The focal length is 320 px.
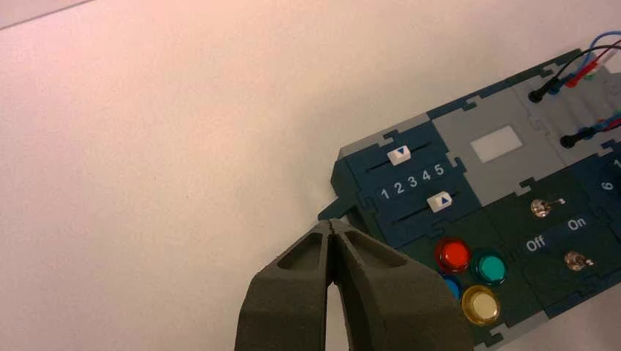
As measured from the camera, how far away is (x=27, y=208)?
0.39m

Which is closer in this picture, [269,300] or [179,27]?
[269,300]

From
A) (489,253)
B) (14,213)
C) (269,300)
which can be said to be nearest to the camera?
(269,300)

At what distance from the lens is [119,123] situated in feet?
1.37

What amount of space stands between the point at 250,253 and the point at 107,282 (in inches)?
6.58

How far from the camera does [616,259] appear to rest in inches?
11.16

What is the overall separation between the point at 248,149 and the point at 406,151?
20.0cm

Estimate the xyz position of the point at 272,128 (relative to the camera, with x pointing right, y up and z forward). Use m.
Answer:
(-0.048, 0.065, 0.416)

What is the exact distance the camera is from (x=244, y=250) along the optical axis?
37.1 cm

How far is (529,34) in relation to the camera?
457mm

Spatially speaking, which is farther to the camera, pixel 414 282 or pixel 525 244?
pixel 525 244

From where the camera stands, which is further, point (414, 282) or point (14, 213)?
point (14, 213)

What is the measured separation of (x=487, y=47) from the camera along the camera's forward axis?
1.482 ft

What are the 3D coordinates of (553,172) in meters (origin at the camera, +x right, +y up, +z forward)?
(0.237, 0.005, 0.306)

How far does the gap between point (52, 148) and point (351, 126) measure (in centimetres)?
39.0

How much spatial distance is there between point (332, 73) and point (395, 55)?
0.10 metres

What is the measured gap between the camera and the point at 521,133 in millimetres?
318

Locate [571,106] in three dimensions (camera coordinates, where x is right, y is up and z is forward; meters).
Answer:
(0.272, 0.075, 0.326)

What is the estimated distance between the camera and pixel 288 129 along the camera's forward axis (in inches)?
16.35

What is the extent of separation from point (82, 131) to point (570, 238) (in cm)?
56.6

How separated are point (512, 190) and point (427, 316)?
0.29 meters

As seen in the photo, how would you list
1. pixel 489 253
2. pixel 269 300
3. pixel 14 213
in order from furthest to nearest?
1. pixel 14 213
2. pixel 489 253
3. pixel 269 300

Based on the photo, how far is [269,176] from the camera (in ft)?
1.30
